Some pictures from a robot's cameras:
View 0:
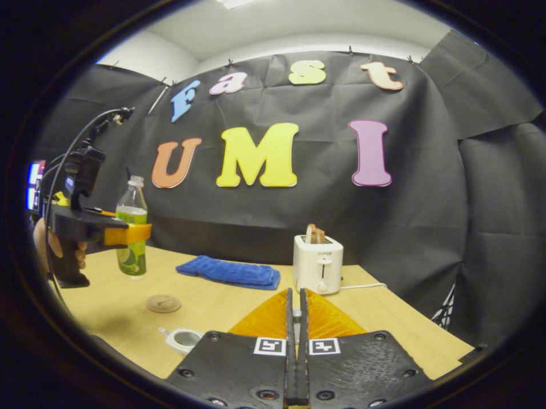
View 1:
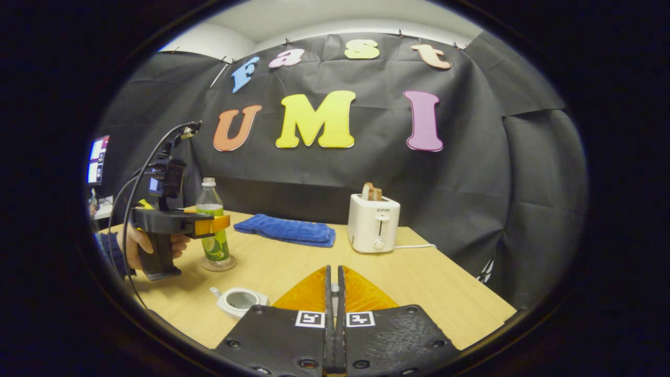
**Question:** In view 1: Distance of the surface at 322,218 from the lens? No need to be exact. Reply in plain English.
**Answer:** It's about 68 cm away.

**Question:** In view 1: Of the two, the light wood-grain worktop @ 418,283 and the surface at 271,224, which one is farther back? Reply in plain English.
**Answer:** It would be the surface at 271,224.

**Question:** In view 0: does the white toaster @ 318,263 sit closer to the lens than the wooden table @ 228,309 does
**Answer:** No.

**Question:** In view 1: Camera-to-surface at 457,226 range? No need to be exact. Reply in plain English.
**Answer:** That's 54 cm.

